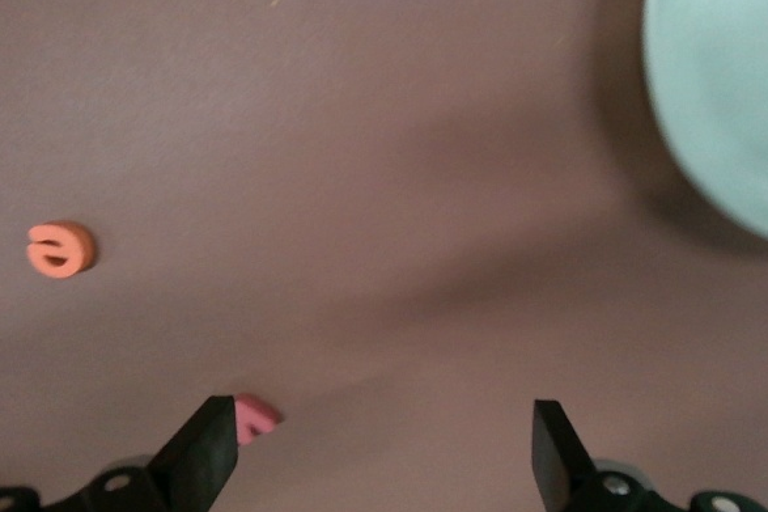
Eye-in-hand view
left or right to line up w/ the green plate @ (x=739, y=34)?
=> Right.
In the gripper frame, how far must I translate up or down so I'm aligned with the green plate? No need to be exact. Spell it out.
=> Thirteen centimetres up.
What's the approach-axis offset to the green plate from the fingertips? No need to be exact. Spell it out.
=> Six centimetres.
